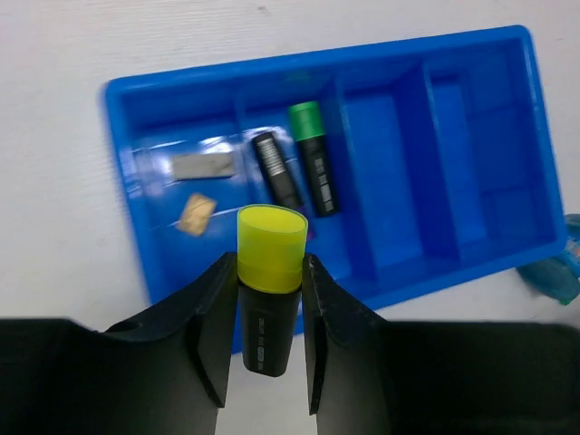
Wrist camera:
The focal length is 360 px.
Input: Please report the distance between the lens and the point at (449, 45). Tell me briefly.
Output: 0.285 meters or so.
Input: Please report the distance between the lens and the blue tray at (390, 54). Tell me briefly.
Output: 0.273 meters or so.
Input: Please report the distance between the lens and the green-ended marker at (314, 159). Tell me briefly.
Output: 0.330 meters or so.
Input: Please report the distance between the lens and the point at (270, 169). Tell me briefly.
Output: 0.325 meters or so.
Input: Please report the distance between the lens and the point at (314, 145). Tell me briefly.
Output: 0.329 meters or so.
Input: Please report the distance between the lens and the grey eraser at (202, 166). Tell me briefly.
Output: 0.311 meters or so.
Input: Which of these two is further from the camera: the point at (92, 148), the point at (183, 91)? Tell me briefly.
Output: The point at (92, 148) is more distant.
